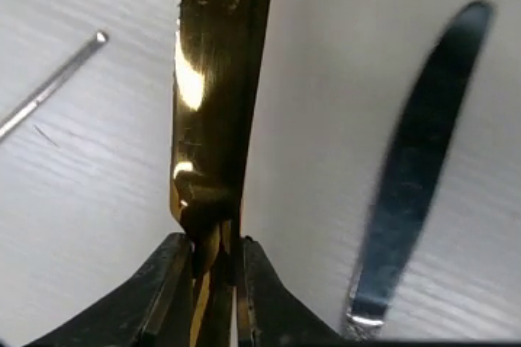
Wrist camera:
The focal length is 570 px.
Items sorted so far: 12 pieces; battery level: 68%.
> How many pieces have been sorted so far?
So far, 12 pieces have been sorted.
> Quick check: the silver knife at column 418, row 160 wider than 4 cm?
no
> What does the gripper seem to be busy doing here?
Picking up or moving cutlery
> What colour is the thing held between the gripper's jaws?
Gold
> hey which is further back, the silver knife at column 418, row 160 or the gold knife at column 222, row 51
The silver knife is further away.
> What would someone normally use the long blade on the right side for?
Cutting or spreading food
